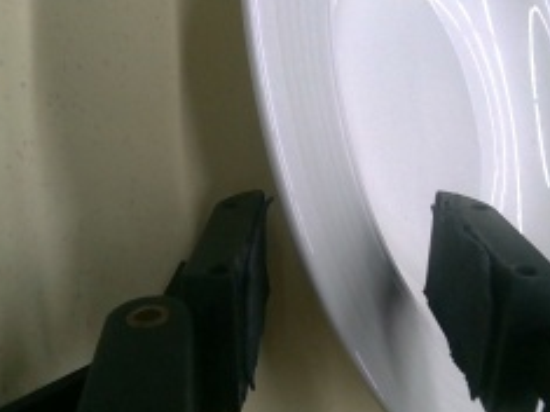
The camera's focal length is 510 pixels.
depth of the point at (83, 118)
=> About 9.2 centimetres
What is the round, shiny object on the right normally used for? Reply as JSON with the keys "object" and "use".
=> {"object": "plate", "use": "serving or holding food"}
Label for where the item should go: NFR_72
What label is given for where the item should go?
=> The item should go to the place labelled NFR_72.
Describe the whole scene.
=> A close-up view shows two dark gripper fingers on either side of the rim of a glossy white plate. The plate fills much of the right side and reflects bright lines of light. Behind it is a plain beige surface with soft shadows.
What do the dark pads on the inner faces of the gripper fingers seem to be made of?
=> Rubber or a rubber-like material
